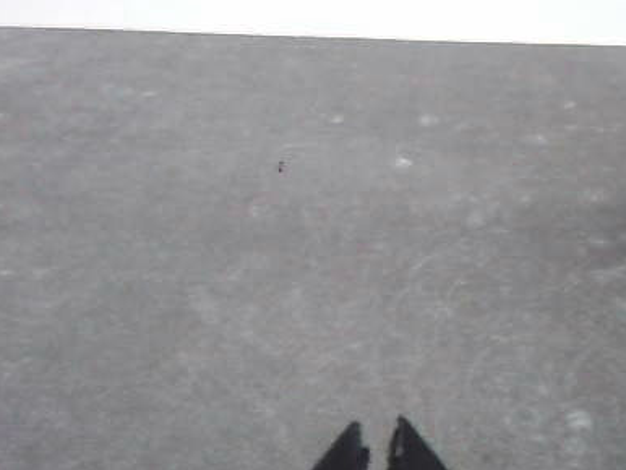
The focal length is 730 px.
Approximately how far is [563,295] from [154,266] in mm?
201

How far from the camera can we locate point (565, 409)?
27.9 cm

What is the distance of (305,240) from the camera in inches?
15.52

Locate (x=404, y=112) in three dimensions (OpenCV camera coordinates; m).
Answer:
(0.069, -0.092, 0.551)

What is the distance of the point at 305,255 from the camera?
1.250ft

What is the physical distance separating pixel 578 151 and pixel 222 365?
0.982 feet

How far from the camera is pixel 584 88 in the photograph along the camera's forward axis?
590 mm

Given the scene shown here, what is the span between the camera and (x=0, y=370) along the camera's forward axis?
311 millimetres

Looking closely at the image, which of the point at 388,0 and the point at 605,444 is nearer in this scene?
the point at 605,444

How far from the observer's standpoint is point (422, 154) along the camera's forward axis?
486 millimetres

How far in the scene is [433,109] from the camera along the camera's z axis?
553mm

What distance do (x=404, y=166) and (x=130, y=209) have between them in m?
0.170

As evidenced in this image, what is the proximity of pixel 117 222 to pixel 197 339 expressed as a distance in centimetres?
11.7

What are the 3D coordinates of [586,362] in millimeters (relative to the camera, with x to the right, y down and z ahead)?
(116, 54, 302)

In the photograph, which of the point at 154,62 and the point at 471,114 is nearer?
the point at 471,114

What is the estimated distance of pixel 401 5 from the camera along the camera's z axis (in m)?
0.682

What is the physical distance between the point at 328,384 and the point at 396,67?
15.93 inches

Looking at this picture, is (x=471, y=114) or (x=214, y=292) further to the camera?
(x=471, y=114)

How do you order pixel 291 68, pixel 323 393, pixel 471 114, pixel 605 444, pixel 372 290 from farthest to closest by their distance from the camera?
pixel 291 68, pixel 471 114, pixel 372 290, pixel 323 393, pixel 605 444

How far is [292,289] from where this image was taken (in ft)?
1.164

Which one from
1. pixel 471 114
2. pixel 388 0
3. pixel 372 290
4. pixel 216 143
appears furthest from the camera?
pixel 388 0

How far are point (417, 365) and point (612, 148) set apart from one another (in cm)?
27.0

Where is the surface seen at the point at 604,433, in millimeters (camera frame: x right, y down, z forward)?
(109, 75, 267)
